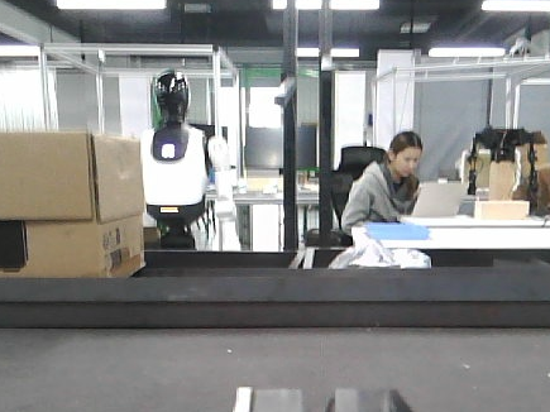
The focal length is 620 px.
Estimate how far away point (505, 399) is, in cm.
65.7
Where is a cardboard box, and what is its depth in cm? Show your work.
Pixel: (67, 191)
Endpoints: (29, 133), (29, 276)
Apparent span = 276 − 133 = 143 px
True span ≈ 21.5 cm
Distance from the camera = focal length × true span ÷ apparent span = 620 × 21.5 ÷ 143 = 93.2 cm
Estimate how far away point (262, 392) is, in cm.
10.9
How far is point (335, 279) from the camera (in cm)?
91.2
